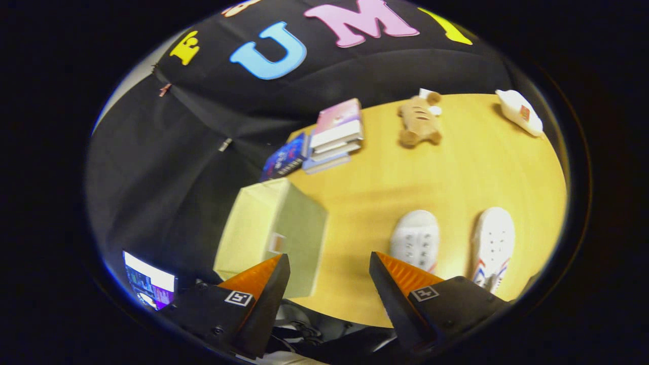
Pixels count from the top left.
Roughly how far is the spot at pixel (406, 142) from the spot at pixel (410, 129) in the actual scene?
4.3 cm
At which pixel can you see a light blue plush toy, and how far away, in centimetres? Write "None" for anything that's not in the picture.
None
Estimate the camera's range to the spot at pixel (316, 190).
51.7 cm
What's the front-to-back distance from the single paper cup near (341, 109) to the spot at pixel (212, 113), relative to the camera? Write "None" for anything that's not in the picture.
None
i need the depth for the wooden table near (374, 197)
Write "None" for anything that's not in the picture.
39.3 cm
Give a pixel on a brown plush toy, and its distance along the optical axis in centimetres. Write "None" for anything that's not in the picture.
(419, 123), 36.0 cm
